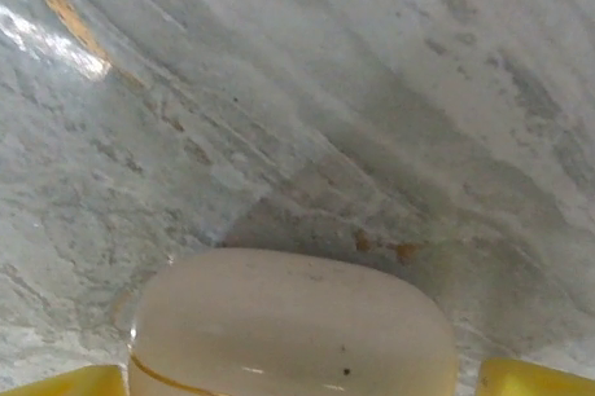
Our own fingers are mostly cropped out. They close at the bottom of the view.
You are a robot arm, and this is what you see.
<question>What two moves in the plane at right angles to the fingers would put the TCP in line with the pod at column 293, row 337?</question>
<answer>0.1 cm to the left and 2.3 cm up</answer>
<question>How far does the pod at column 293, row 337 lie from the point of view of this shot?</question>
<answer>Approximately 7.3 cm</answer>
